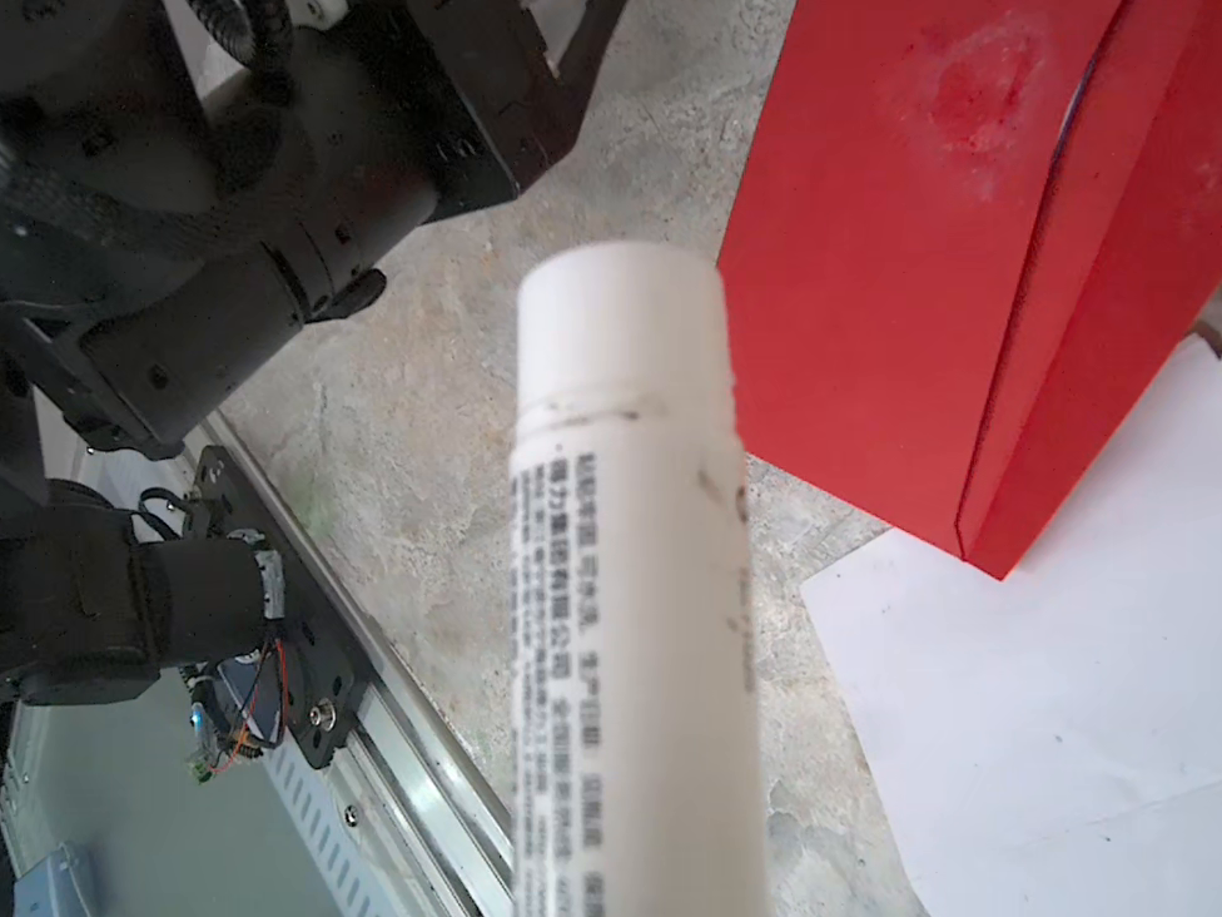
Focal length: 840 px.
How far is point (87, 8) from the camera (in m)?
0.132
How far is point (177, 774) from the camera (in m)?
0.570
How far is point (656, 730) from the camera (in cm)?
7.5
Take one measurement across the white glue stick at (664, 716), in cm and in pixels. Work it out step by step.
Real size ≈ 2.3 cm
Opposite edges: (516, 716), (758, 716)
Apparent size = 758 − 516 = 242 px
